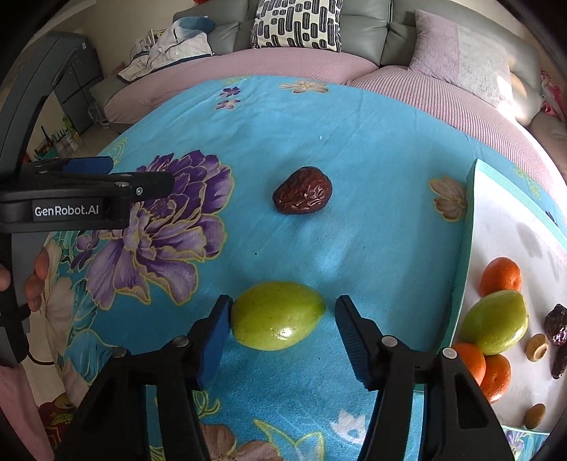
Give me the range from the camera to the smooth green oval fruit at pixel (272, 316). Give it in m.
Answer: 0.101 metres
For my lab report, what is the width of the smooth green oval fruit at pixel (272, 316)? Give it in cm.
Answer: 4.9 centimetres
